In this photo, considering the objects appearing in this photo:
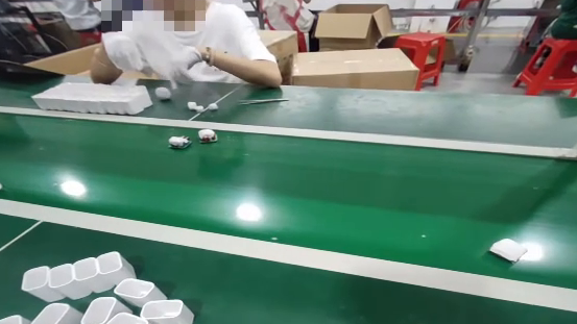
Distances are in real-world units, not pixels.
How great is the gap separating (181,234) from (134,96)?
66.4 cm

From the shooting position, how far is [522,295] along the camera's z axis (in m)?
0.350

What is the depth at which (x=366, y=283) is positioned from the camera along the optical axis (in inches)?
15.02

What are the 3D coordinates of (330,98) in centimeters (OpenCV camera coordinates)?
(11.6, -21.1, 100.7)

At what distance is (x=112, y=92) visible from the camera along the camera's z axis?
1057 millimetres

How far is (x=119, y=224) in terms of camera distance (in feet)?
1.733

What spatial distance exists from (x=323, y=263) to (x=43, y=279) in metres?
0.349

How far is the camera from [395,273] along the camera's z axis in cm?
39.3

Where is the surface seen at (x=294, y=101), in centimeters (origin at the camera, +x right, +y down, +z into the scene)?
(1.8, -20.6, 102.9)

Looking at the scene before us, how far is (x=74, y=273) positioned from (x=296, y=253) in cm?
28.2

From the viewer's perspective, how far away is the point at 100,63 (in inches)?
44.30

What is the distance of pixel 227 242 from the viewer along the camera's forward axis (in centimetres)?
48.0

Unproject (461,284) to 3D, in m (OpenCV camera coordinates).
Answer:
(0.219, 0.198, 0.370)

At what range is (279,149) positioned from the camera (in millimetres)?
915

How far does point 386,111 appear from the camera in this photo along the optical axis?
0.891 m

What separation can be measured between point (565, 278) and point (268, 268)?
0.383 meters
